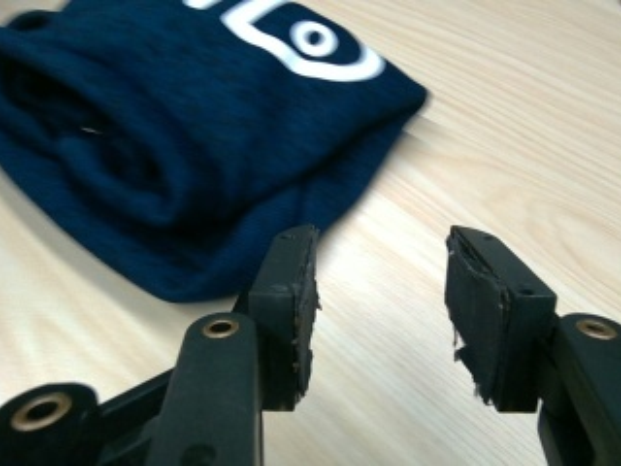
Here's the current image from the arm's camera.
Question: Could you tell me how far apart the spot at pixel (177, 200) and the spot at pixel (173, 218) really are? Measure in millimetres. Number only.
Answer: 8

Question: Is the camera more than 100 mm away from the spot at pixel (241, 166)? True or false?
Answer: true

Question: Which sits further from the lens, the spot at pixel (470, 55) or the spot at pixel (65, 88)?
Answer: spot at pixel (470, 55)

Question: Looking at this photo, would you say the spot at pixel (590, 53) is nearer to the camera than the spot at pixel (177, 200)? True or false?
Answer: false

Question: Work out how far the spot at pixel (173, 218) is from the camera's viewpoint. Measure in millimetres. Number only.
Answer: 172

